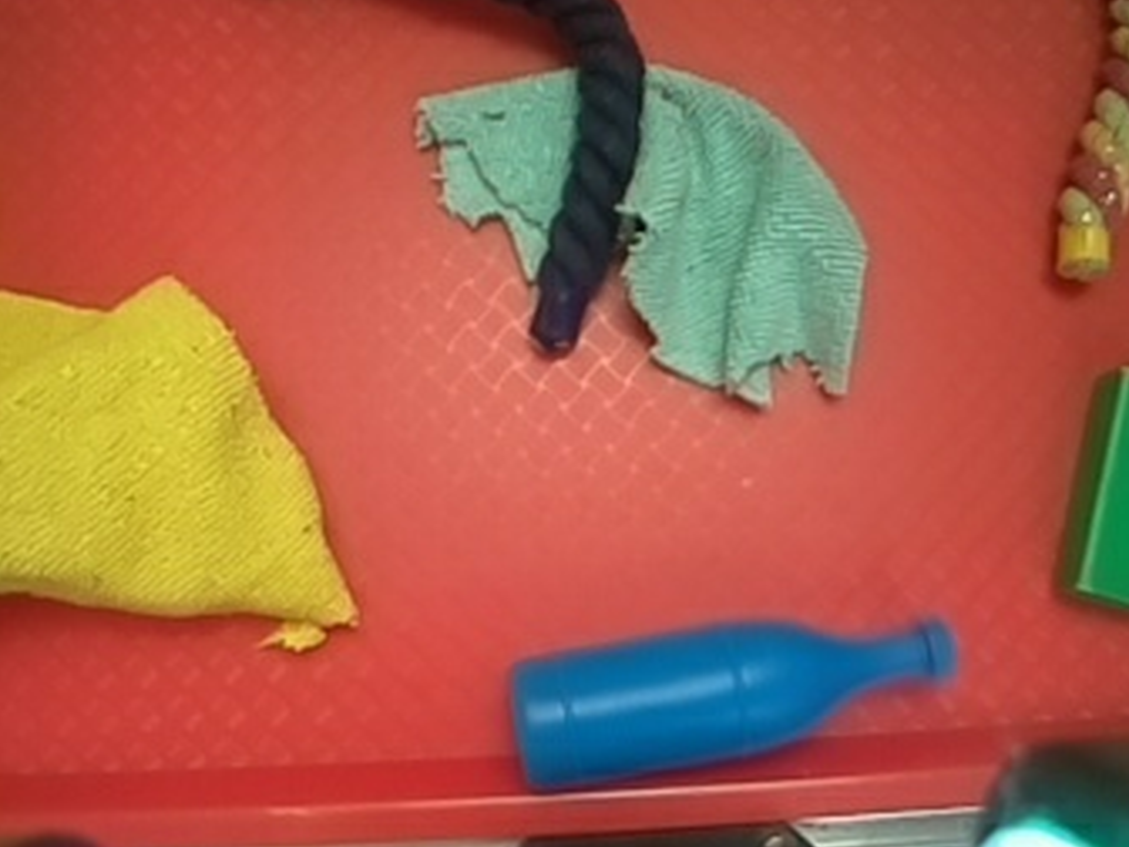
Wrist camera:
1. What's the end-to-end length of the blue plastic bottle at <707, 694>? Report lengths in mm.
124 mm.
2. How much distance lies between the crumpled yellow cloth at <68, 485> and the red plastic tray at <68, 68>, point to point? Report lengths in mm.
133 mm.
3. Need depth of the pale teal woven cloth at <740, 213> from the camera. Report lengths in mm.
318 mm.
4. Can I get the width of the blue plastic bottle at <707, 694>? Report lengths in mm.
34 mm.
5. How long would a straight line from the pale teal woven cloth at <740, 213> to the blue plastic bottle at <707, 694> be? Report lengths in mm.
137 mm.
